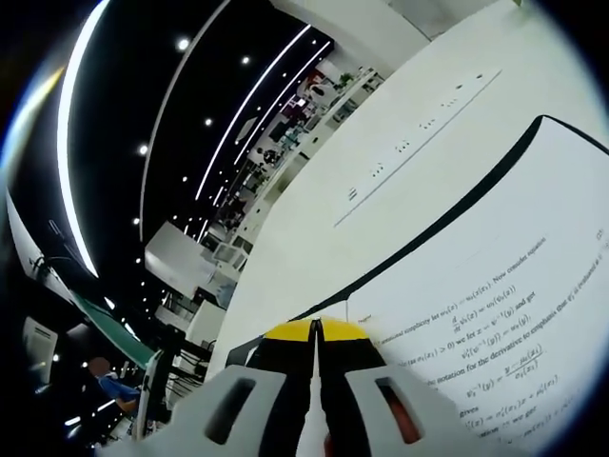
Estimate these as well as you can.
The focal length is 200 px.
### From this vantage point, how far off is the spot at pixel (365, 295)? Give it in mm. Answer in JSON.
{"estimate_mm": 127}

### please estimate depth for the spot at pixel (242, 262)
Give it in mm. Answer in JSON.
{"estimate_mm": 3018}

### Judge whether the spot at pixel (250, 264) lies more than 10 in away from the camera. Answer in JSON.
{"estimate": true}

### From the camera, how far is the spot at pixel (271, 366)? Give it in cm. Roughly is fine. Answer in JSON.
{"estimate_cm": 6}

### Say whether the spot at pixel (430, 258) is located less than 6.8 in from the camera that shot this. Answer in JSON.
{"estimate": true}

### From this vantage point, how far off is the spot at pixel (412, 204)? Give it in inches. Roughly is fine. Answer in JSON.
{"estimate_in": 6}

